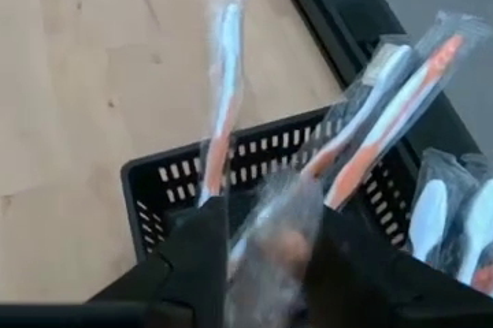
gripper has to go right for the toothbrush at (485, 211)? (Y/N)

Y

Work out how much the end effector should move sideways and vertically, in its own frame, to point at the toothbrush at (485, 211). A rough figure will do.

right 0.11 m, down 0.05 m

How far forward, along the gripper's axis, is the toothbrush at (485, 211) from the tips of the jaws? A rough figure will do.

0.08 m

